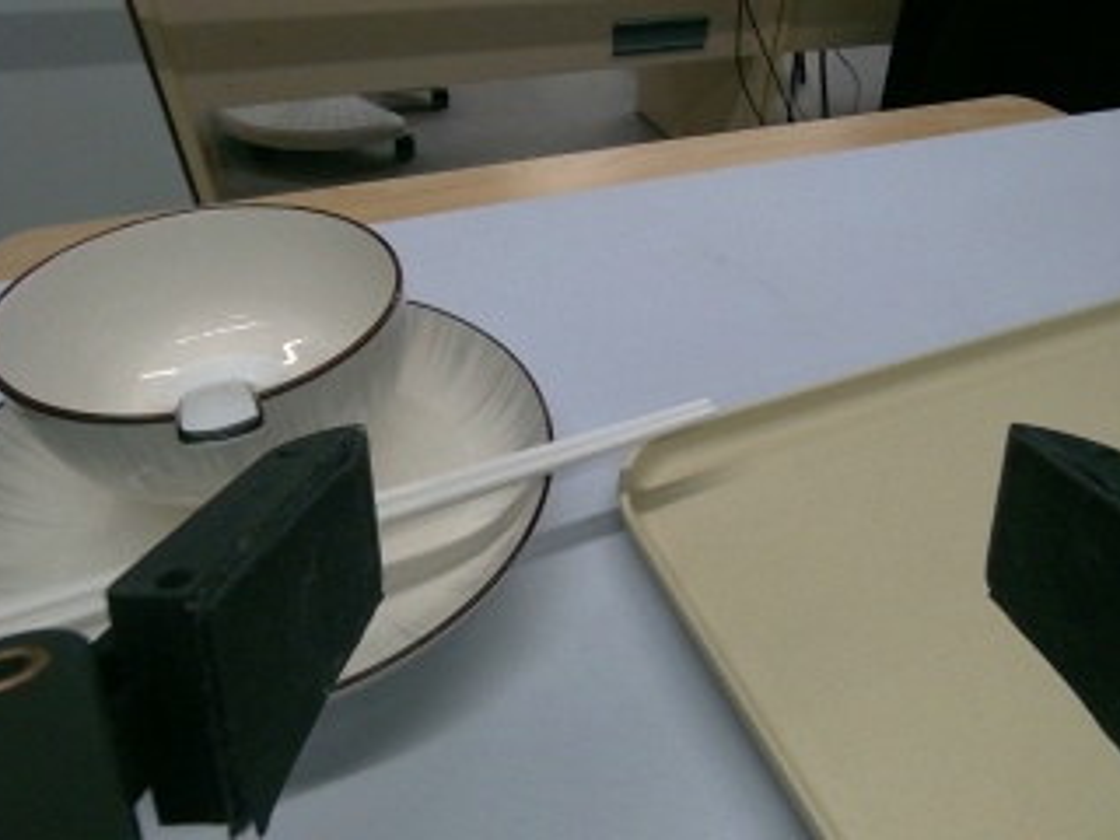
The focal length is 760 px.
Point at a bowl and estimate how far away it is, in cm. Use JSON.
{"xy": [194, 341], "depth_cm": 26.4}
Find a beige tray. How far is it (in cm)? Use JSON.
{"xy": [810, 505], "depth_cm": 27.0}
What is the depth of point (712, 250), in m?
0.402
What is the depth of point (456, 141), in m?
1.887
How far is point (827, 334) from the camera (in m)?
0.352
